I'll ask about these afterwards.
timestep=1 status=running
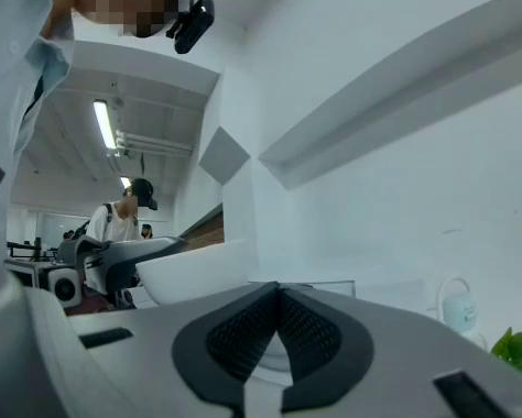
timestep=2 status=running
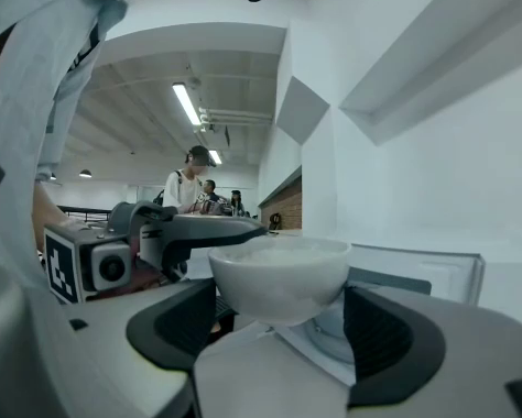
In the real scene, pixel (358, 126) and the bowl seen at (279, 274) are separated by 26.5in, point to point.
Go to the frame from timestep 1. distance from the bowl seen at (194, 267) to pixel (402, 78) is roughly 25.0in
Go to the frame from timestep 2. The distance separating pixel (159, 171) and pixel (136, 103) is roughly 89.7in.
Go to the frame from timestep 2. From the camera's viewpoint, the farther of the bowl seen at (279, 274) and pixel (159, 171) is pixel (159, 171).
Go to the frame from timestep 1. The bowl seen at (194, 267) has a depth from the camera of 3.8in.
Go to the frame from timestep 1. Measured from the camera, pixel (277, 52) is 25.4in away.
